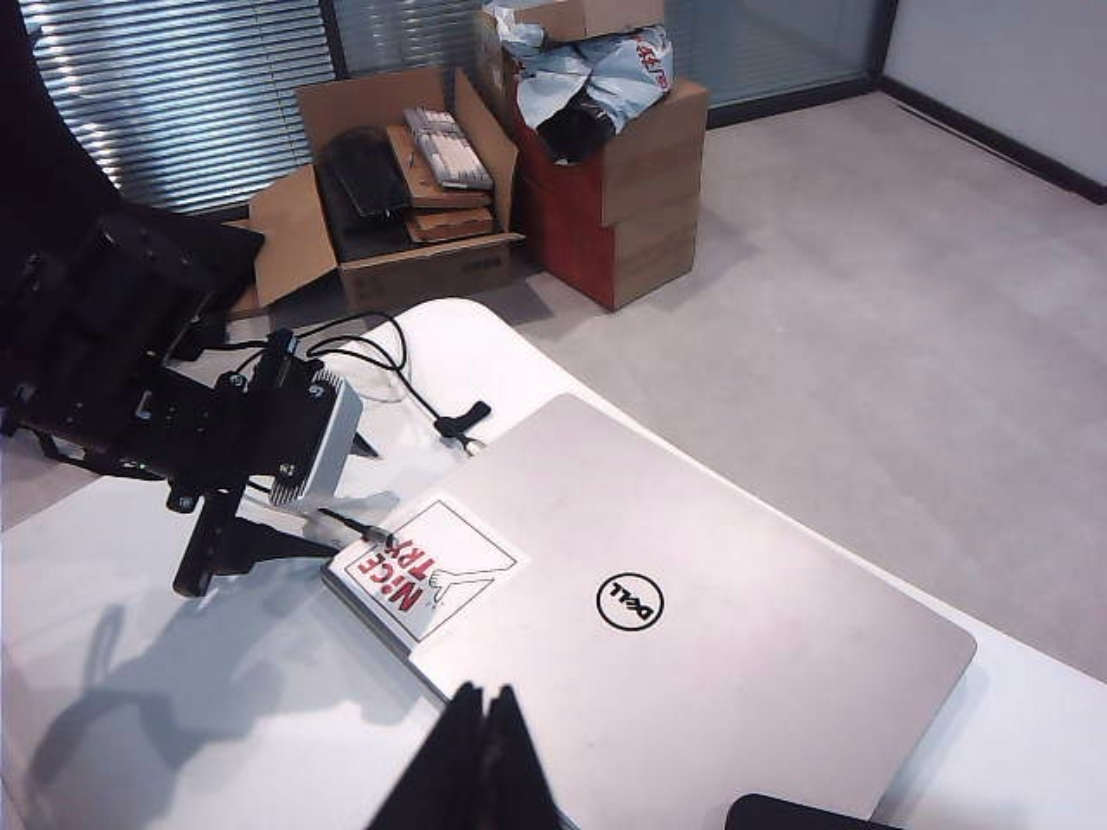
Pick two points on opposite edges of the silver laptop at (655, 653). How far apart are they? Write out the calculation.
Actual size ≈ 31.6 cm
Edge pixels: (419, 500), (877, 798)
Size in the image = √((877 - 419)² + (798 - 500)²) = 546 px
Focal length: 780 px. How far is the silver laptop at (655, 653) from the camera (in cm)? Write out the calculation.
Depth = focal length · actual size / size in the image = 780 · 31.6 / 546 = 45.1 cm
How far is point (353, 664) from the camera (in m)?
0.464
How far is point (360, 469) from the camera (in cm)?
58.3
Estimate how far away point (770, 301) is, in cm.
186.5
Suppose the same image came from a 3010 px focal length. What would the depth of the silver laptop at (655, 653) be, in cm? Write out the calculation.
Depth = focal length · actual size / size in the image = 3010 · 31.6 / 546 = 174.2 cm
